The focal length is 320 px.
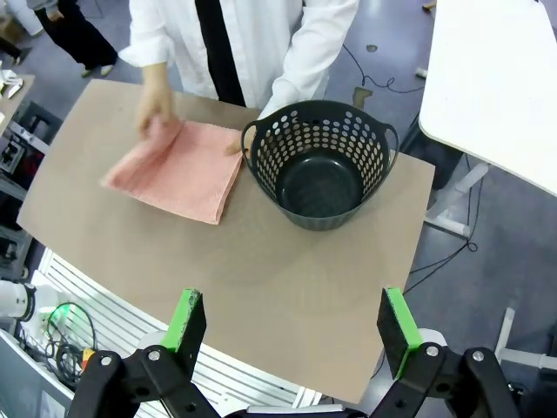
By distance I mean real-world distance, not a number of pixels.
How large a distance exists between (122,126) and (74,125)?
234mm

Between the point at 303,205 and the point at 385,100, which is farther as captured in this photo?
the point at 385,100

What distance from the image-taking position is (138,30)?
59.7 cm

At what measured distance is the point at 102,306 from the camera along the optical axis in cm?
86.1

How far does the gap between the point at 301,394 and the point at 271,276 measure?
34.2 centimetres

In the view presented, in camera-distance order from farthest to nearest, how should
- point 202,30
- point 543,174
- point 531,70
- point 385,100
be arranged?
point 385,100 > point 531,70 > point 543,174 > point 202,30

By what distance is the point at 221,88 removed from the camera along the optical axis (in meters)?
0.792

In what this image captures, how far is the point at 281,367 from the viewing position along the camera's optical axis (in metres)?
0.635

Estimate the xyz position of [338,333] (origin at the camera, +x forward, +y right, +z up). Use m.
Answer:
(0.644, 0.128, -0.258)

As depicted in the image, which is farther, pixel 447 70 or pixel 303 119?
pixel 447 70

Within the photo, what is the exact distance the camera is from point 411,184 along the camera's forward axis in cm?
72.2

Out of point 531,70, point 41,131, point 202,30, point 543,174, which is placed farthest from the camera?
point 41,131

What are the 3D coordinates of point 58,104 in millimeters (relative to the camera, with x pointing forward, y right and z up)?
(2181, -1963, 983)

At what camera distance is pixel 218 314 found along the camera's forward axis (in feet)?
2.242

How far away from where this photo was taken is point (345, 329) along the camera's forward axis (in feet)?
2.119

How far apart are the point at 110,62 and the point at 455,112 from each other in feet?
8.553

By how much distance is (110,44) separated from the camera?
2305mm

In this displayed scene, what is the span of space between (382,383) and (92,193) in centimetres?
156.2

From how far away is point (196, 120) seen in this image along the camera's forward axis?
840 millimetres

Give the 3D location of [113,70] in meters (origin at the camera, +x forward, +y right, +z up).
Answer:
(2.177, -1.387, 1.199)

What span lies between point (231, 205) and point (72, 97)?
94.66 inches

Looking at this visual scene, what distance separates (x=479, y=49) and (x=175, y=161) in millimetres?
1074

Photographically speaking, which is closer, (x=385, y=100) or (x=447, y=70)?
(x=447, y=70)
